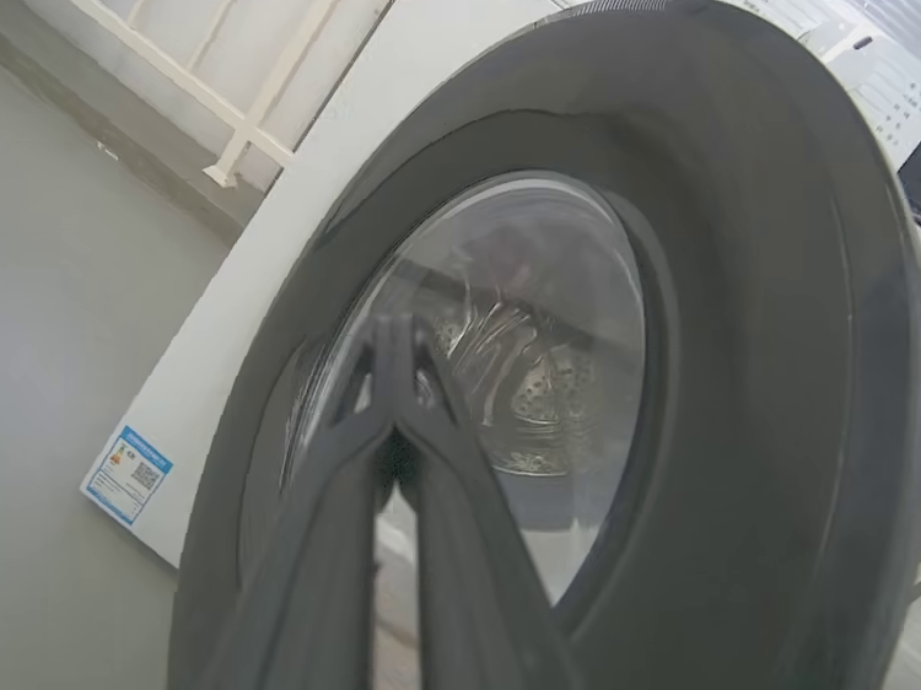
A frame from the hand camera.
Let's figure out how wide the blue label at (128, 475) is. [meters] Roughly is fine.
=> 0.07 meters
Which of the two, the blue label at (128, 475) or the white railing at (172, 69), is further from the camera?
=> the white railing
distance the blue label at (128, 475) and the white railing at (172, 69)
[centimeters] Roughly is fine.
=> 123 centimeters
